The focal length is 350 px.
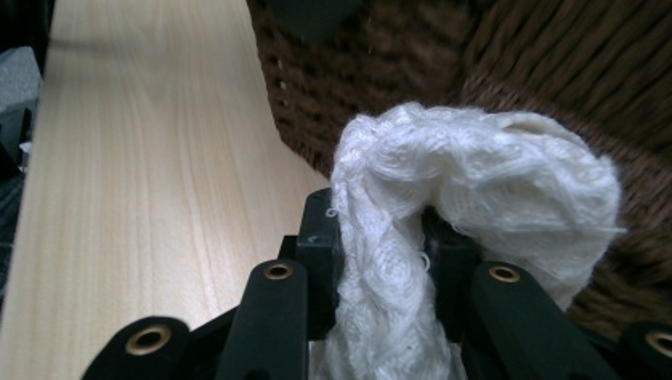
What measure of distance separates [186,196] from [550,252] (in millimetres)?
158

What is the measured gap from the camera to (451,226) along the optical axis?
8.1 cm

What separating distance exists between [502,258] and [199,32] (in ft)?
0.83

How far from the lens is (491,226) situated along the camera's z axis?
0.07m

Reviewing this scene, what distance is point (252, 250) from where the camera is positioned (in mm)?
158

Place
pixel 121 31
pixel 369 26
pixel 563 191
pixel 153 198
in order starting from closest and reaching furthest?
pixel 563 191
pixel 369 26
pixel 153 198
pixel 121 31

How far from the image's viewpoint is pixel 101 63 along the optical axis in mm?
233

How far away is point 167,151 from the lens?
19.1 cm

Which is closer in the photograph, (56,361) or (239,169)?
(56,361)

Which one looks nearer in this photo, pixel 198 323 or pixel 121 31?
pixel 198 323

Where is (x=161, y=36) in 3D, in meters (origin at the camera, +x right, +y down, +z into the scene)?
(-0.125, -0.110, 0.249)

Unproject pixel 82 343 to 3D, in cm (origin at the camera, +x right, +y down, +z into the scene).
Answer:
(-10.1, 6.1, 13.7)

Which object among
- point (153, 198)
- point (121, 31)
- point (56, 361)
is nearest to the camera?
point (56, 361)

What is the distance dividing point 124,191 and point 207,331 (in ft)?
0.47

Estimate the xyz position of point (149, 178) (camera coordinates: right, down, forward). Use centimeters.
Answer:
(-9.7, -0.6, 18.1)

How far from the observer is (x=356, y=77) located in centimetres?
11.3

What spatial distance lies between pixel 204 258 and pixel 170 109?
10.3 cm

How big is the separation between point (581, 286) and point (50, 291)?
0.632 ft

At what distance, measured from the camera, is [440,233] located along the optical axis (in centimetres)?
7.8

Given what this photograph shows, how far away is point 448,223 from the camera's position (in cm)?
8.2

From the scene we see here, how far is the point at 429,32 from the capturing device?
3.23 inches

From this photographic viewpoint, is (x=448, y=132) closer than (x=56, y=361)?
Yes
